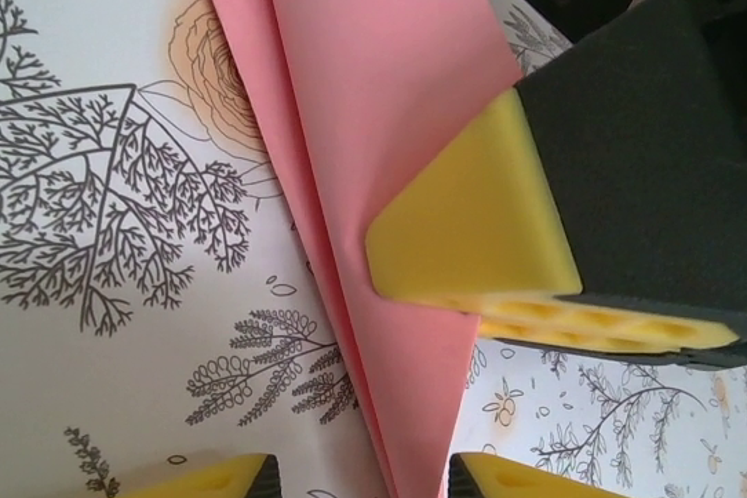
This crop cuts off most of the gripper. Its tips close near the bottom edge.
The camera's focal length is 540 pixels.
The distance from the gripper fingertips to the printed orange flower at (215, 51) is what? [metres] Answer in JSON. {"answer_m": 0.093}
